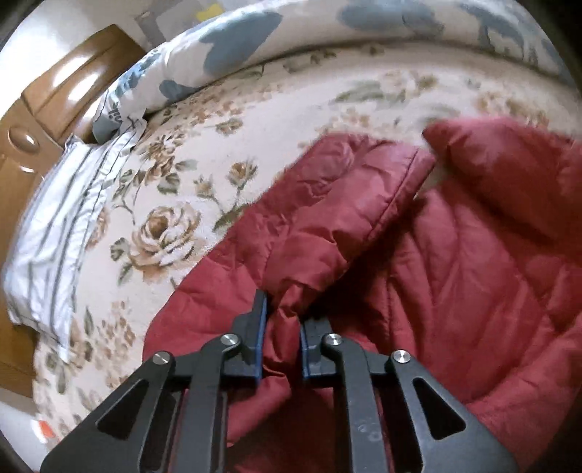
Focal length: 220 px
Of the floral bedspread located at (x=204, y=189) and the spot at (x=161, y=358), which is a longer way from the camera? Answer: The floral bedspread located at (x=204, y=189)
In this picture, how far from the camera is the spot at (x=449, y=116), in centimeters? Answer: Approximately 18.5 cm
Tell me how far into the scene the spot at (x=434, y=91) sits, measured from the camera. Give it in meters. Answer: Approximately 0.209 m
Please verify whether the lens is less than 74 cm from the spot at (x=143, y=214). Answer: Yes
